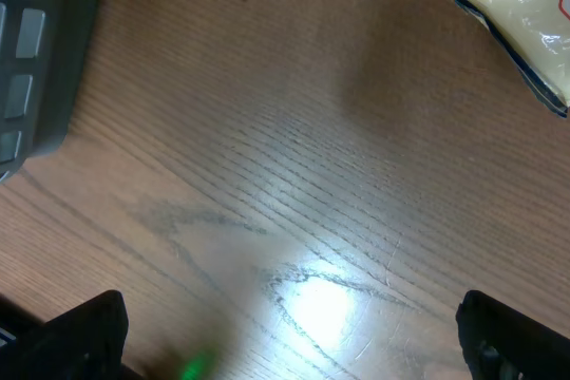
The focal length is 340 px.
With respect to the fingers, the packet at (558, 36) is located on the right.
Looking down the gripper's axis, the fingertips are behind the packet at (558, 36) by 7.4cm.
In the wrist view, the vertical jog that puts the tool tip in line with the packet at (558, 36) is 6.8cm up.
